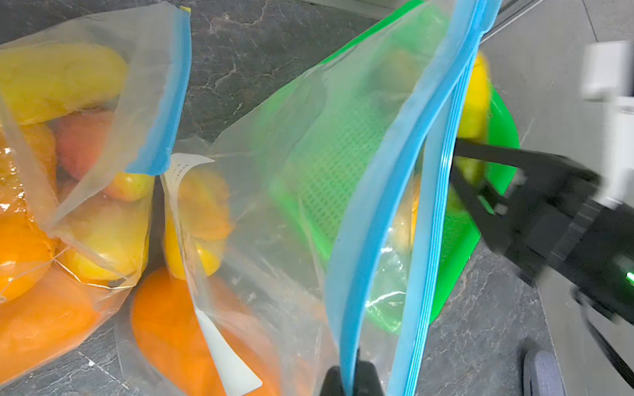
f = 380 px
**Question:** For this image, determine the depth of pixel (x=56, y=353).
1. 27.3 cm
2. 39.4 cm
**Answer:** 1.

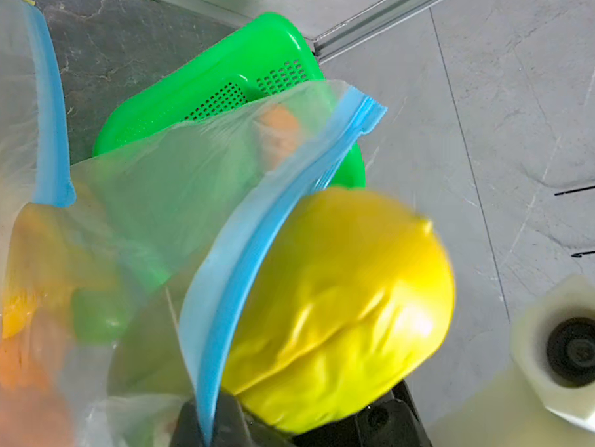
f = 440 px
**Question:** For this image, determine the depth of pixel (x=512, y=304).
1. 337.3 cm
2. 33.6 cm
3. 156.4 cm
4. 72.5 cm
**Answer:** 4.

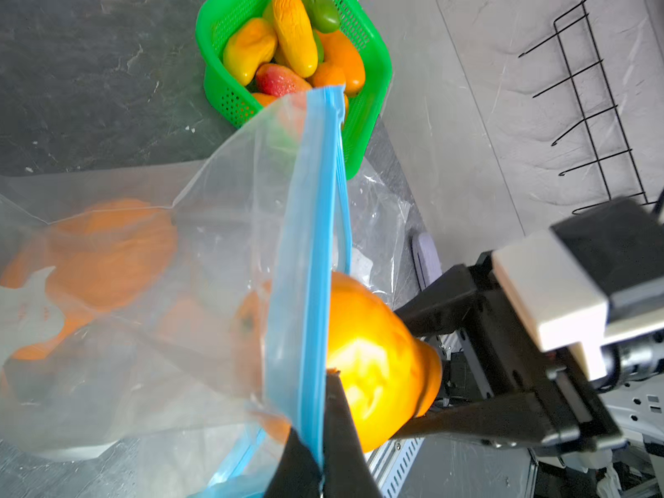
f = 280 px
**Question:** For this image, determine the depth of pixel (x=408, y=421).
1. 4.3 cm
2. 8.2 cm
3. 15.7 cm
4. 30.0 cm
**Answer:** 3.

